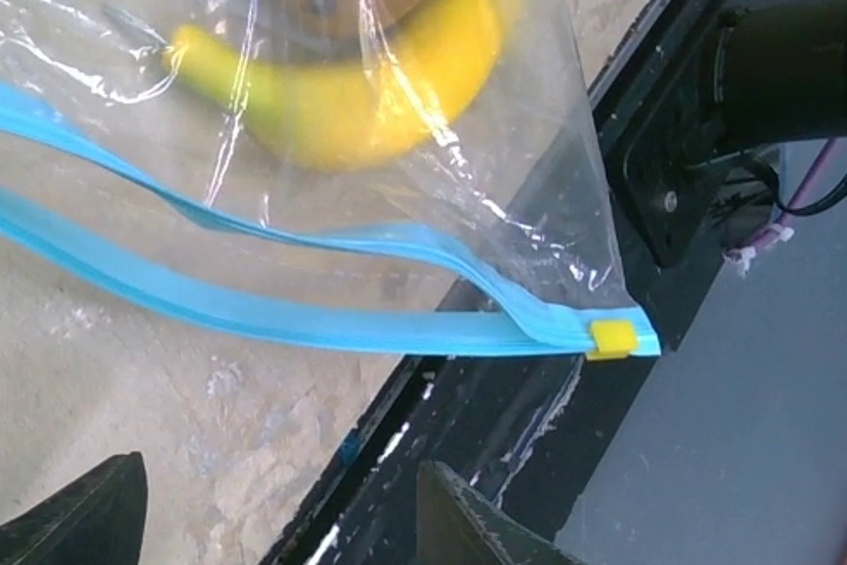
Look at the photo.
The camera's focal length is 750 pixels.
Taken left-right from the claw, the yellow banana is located 0.015 metres right.
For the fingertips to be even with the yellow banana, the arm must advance 0.127 metres.
